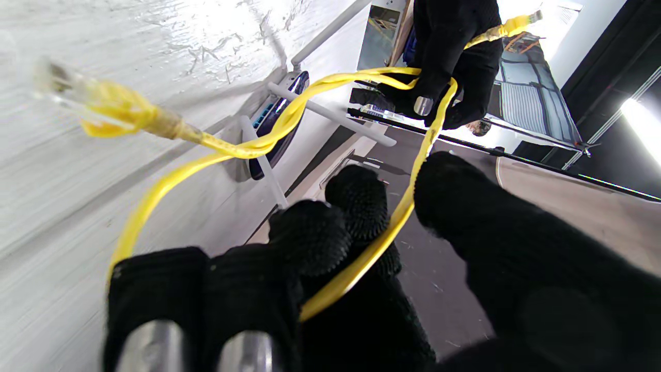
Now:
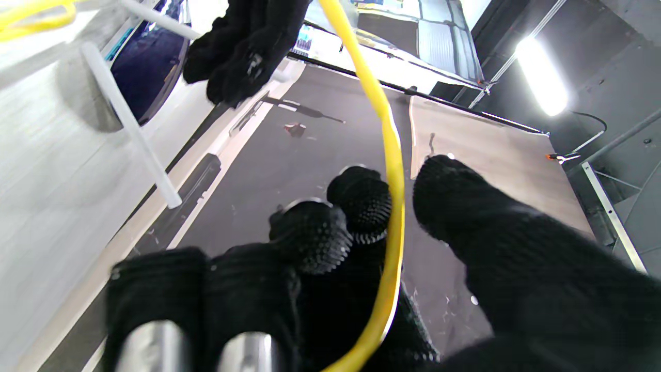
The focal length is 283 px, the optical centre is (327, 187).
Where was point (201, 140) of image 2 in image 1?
[296, 191]
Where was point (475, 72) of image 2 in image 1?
[570, 132]
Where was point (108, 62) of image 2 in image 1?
[255, 128]
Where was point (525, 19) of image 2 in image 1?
[628, 77]
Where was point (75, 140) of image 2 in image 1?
[219, 187]
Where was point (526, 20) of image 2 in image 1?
[629, 78]
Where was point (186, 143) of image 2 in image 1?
[285, 193]
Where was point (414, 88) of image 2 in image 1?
[500, 148]
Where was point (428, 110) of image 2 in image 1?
[519, 171]
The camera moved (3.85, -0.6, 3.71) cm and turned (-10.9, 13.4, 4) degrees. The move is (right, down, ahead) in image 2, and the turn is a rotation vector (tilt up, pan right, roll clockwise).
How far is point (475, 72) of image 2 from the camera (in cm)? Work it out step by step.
In image 1: (570, 132)
Lens distortion: small
Without the rotation = (570, 132) rotated by (10.9, -13.4, -4) degrees = (477, 73)
Shift in x = 477 - 475 = 2 px, too small to triangulate
Estimated depth: about 163.1 cm
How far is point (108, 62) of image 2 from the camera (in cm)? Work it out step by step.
In image 1: (255, 128)
Lens distortion: small
Without the rotation = (255, 128) rotated by (10.9, -13.4, -4) degrees = (164, 68)
Shift in x = 164 - 108 = 56 px
Pixels from centre = 164 - 327 = -163 px
Depth = (focal length * move right - pixels from centre * move ahead) / shift = (283 * 3.85 - (-163) * 3.71) / 56 = (1089.55 - (-604.73)) / 56 = 1694.28 / 56 = 30.3 cm
